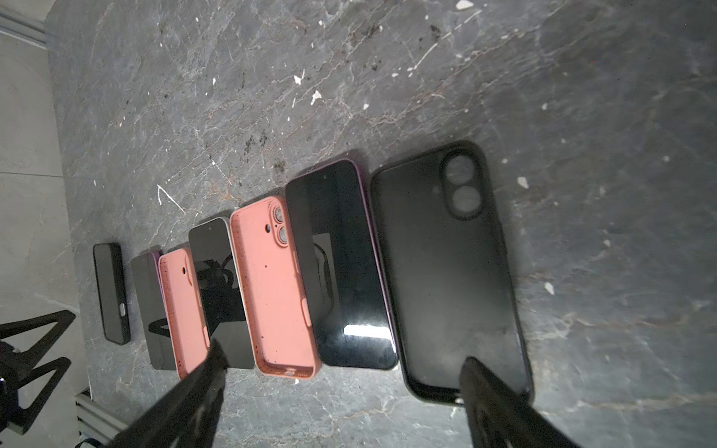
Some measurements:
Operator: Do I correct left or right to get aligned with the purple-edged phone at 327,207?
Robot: left
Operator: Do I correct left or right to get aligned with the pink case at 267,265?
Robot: left
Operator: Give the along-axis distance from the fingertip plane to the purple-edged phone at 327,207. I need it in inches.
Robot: 4.7 inches
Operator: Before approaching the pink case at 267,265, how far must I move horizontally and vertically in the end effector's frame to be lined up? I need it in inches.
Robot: 2.7 inches left; 2.0 inches down
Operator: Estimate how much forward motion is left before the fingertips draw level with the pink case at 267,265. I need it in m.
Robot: 0.135 meters
